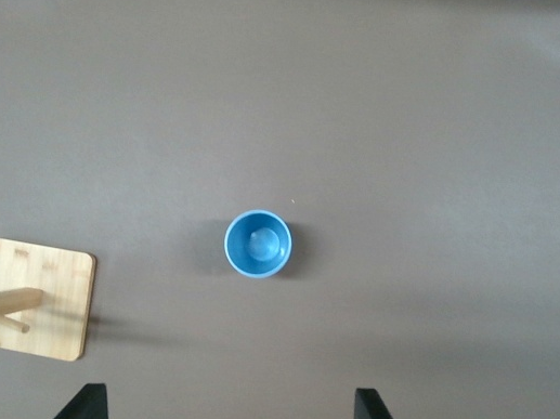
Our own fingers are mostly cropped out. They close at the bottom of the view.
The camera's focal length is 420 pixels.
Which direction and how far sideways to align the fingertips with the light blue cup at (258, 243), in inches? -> right 0.4 inches
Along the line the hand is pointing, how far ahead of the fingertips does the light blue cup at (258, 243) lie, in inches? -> 17.1 inches
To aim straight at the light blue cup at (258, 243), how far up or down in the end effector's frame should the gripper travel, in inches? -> up 1.5 inches
